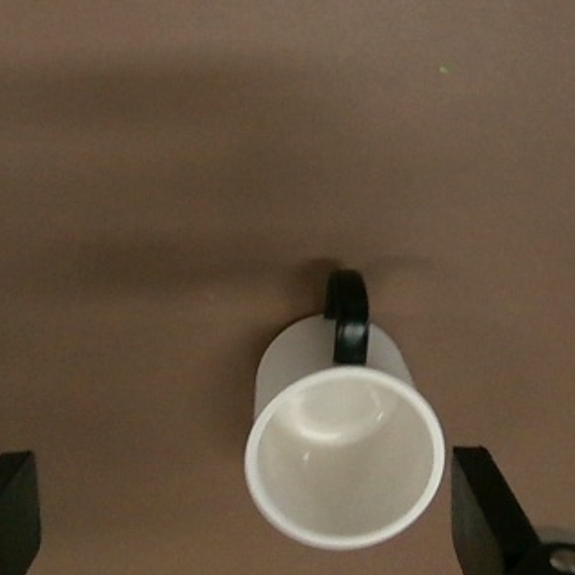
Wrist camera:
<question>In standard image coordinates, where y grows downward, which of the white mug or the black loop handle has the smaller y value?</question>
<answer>The black loop handle</answer>
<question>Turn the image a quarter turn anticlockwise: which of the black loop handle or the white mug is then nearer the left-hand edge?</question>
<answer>The black loop handle</answer>
